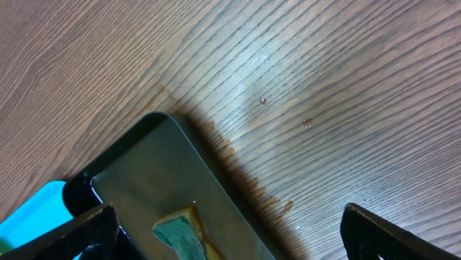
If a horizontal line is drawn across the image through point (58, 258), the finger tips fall above it.
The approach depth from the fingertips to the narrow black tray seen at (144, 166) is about 17 centimeters.
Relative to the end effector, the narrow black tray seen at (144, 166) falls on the left.
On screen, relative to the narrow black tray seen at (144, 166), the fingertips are lower.
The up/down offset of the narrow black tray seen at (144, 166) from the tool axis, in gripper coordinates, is 9 centimeters down.
